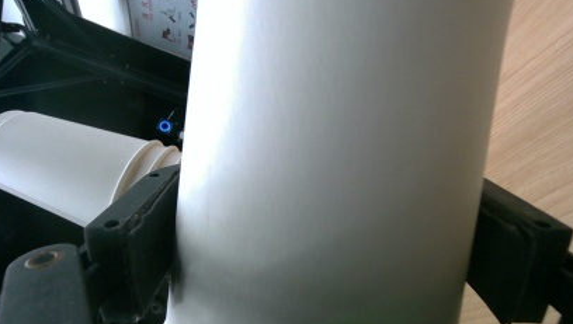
**Question:** Depth to the cup at (x=336, y=132), please. In meters, please.
**Answer:** Its depth is about 0.053 m.

**Question:** Which sits closer to the camera, the spot at (x=10, y=303) or the spot at (x=559, y=110), in this frame?
**Answer:** The spot at (x=10, y=303) is the nearer one.

**Question:** Estimate how far from the lens the spot at (x=552, y=288) is. In meters, please.
**Answer:** Somewhere near 0.064 m.

**Question:** I need to know which is nearer the camera, the spot at (x=187, y=58) or the spot at (x=468, y=187).
**Answer:** Pretty sure it's the spot at (x=468, y=187).

**Question:** Is the camera more than 0.1 m away from the spot at (x=205, y=213)? (Y/N)
**Answer:** N

